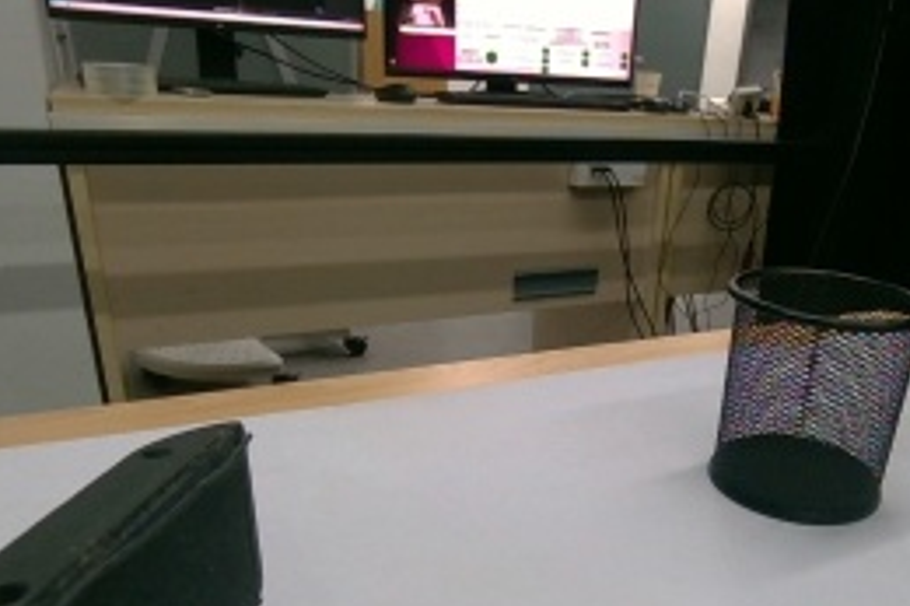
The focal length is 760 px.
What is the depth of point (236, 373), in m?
1.912
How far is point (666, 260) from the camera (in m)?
1.796
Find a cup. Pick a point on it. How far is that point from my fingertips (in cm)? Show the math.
Where the fingertips would meet: at (601, 452), depth ≈ 11.4 cm
Cup: at (827, 327), depth ≈ 30.9 cm
Forward = object depth - fingertip depth = 30.9 - 11.4 = 19.5 cm
Right of the fingertips ≈ 10.9 cm
Down from the fingertips ≈ -3.8 cm
Distance = √(forward² + right² + down²) = √(19.5² + 10.9² + (-3.8)²) = 22.7 cm
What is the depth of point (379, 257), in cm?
149.7
